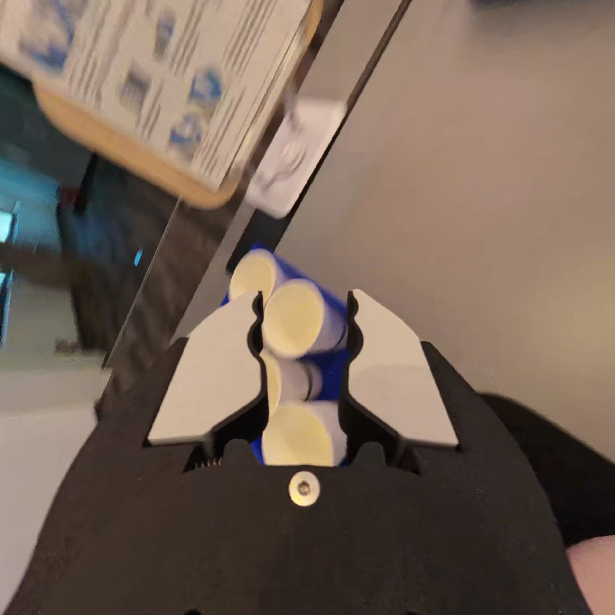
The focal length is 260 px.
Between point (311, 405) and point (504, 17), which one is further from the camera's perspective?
point (504, 17)

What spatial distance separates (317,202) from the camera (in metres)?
0.46

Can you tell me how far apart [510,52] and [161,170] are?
47.5 centimetres

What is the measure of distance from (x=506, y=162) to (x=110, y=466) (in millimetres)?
421

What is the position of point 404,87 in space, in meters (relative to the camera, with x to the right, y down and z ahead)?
(0.151, -0.344, 0.403)

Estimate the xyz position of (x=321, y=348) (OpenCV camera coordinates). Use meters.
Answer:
(0.016, 0.050, 0.311)

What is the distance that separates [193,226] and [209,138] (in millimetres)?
2133

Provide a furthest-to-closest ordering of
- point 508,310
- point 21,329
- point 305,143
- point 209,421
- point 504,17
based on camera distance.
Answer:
1. point 21,329
2. point 305,143
3. point 504,17
4. point 508,310
5. point 209,421

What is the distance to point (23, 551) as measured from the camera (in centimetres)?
170.7

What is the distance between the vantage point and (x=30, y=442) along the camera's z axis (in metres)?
2.24

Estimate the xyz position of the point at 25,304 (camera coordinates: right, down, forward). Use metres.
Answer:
(-3.908, -0.038, 3.576)

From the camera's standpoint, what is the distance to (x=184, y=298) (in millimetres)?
2135

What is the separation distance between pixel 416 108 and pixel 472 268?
26.5 centimetres

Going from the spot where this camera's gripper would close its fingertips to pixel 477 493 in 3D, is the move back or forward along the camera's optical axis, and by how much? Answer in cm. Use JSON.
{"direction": "back", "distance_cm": 9.2}

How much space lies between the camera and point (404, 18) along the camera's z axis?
0.43m

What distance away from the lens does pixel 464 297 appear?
300 mm

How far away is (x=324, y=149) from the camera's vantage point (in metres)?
0.47

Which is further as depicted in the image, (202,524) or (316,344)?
(316,344)

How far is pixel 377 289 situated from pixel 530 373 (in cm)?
18.7

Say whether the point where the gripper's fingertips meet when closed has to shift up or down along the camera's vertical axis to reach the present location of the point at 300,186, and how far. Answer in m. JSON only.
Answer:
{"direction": "up", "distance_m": 0.221}

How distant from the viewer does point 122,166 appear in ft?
13.19

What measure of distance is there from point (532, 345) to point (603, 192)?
0.529 feet

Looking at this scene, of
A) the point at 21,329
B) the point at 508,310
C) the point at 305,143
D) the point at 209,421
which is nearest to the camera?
the point at 209,421

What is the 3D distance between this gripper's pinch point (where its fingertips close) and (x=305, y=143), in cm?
47.8

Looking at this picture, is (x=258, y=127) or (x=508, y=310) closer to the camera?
(x=508, y=310)

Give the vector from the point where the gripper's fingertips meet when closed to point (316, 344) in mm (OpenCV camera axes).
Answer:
(11, 49, 144)

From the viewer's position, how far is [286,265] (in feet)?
1.12
